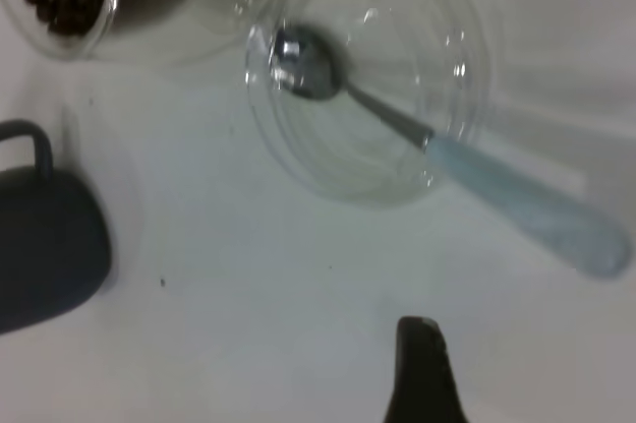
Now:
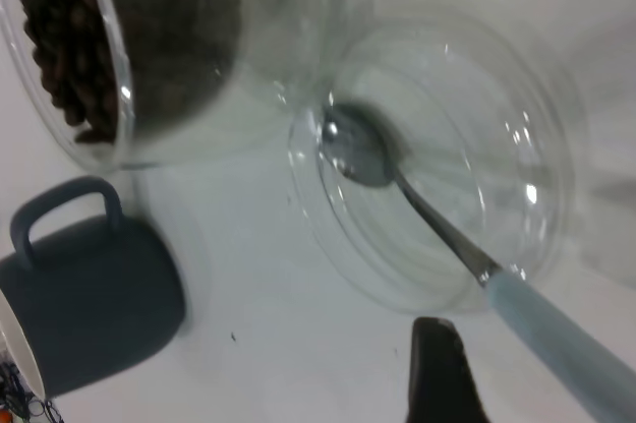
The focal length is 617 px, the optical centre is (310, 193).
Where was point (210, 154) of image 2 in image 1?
[153, 91]
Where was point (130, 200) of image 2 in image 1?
[59, 151]
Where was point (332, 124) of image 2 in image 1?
[283, 43]
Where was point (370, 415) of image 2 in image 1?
[302, 329]
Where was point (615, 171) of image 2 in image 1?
[526, 61]
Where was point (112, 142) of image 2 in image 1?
[86, 33]
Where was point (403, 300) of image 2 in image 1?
[340, 208]
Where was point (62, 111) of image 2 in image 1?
[34, 7]
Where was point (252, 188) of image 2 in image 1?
[196, 121]
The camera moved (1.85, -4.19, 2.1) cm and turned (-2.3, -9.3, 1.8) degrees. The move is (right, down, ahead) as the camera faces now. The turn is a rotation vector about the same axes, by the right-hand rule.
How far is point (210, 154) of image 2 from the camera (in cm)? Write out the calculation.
Same point in image 1: (153, 91)
Lens distortion: small
Corrected for the turn = (153, 91) rotated by (2.3, 9.3, -1.8) degrees = (252, 72)
Disparity in y = 72 - 154 = -82 px
Pixels from centre = 72 - 193 = -121 px
Depth = (focal length * move down - pixels from centre * move ahead) / disparity = (617 * (-4.19) - (-121) * 2.1) / (-82) = (-2585.23 - (-254.1)) / (-82) = -2331.13 / (-82) = 28.4 cm
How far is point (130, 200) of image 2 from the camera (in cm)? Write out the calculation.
Same point in image 1: (59, 151)
Lens distortion: small
Corrected for the turn = (59, 151) rotated by (2.3, 9.3, -1.8) degrees = (167, 135)
Disparity in y = 135 - 200 = -65 px
Pixels from centre = 135 - 193 = -58 px
Depth = (focal length * move down - pixels from centre * move ahead) / disparity = (617 * (-4.19) - (-58) * 2.1) / (-65) = (-2585.23 - (-121.8)) / (-65) = -2463.43 / (-65) = 37.9 cm
